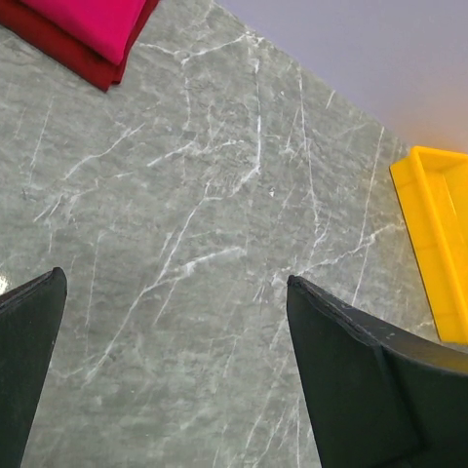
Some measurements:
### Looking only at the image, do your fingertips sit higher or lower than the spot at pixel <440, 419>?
In the image, the fingertips appear higher than the spot at pixel <440, 419>.

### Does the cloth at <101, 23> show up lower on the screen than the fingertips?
No.

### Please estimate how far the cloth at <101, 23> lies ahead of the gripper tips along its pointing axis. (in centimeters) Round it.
36 cm along the approach axis.

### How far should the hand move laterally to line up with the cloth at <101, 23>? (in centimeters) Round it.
It comes to 10 cm to the left.

